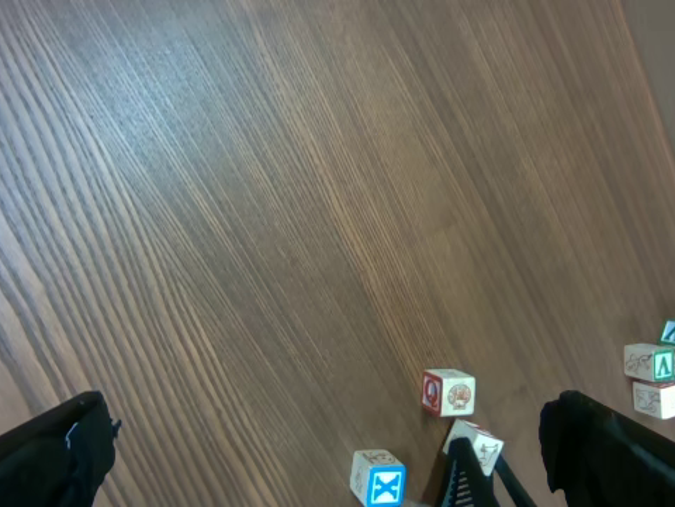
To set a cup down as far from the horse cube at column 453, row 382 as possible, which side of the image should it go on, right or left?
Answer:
Left.
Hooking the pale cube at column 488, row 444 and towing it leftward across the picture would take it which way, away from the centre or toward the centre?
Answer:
Toward the centre.
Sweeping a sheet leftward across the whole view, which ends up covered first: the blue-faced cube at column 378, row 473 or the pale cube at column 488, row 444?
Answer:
The pale cube.
